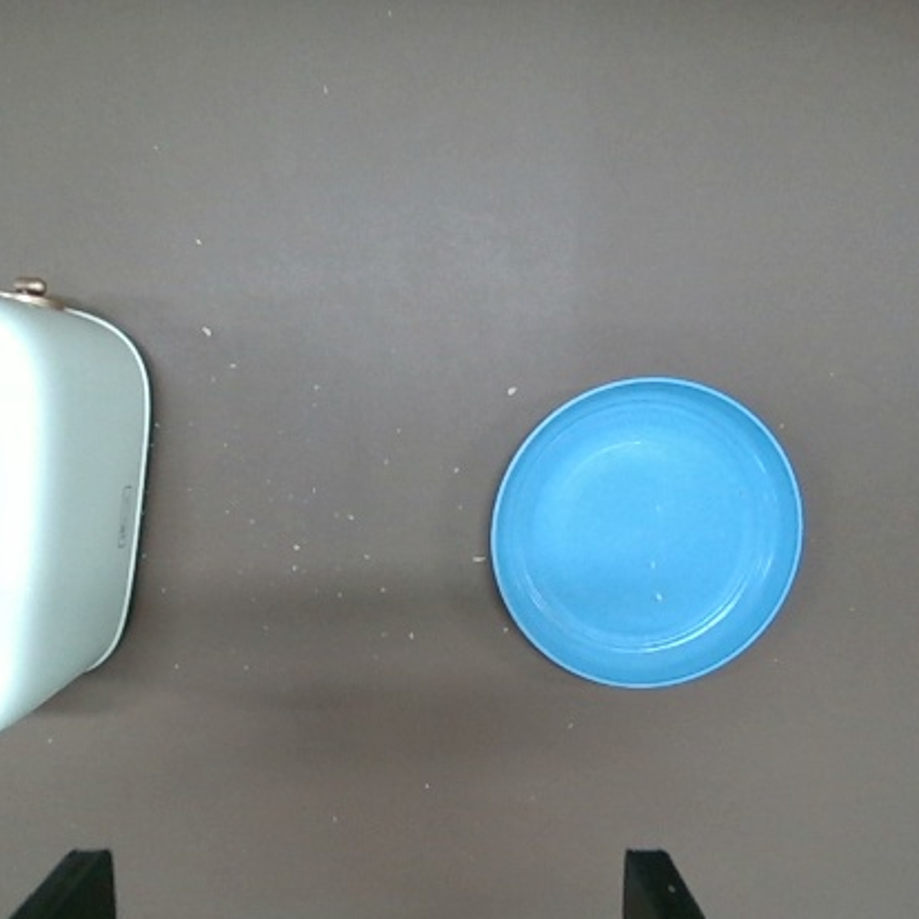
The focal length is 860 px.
> How broad is the blue plate, in millimetres?
198
